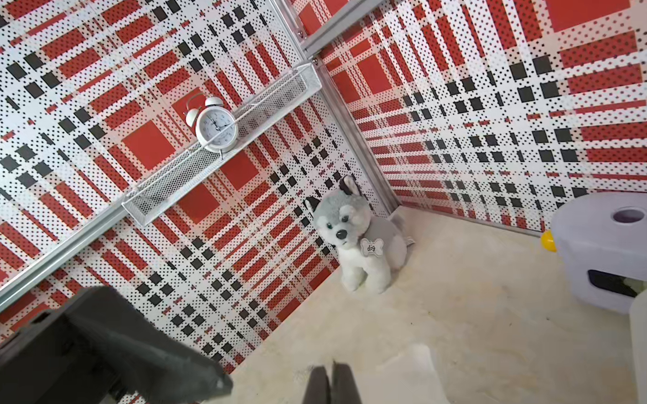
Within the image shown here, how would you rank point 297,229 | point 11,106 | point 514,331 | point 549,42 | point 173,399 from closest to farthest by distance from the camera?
point 173,399 < point 549,42 < point 514,331 < point 11,106 < point 297,229

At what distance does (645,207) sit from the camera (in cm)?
34.2

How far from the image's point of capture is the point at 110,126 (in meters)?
0.615

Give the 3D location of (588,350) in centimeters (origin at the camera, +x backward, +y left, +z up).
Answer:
(-36.2, -32.4, -17.1)

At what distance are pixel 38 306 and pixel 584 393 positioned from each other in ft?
2.917

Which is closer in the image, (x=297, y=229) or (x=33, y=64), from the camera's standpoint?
(x=33, y=64)

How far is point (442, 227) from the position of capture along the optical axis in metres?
0.697

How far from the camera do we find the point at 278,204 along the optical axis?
30.80 inches

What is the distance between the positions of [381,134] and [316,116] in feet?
0.574

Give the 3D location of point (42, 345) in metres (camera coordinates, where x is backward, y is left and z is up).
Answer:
(-0.129, 0.119, -0.057)

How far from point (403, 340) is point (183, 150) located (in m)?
0.573

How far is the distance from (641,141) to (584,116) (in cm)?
6.4

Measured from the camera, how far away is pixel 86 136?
0.601 meters

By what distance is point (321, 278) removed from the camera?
0.865 metres

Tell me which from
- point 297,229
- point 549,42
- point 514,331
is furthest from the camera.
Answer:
point 297,229

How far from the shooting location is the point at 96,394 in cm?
15.1

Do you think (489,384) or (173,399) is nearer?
(173,399)

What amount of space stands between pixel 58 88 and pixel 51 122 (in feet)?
0.196

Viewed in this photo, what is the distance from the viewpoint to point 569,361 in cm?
36.3

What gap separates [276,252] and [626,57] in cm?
69.8

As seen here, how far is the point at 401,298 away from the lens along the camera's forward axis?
0.600 meters

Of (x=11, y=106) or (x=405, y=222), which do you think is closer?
(x=11, y=106)

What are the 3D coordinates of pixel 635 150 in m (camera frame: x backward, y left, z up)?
(-0.375, -0.386, 0.058)
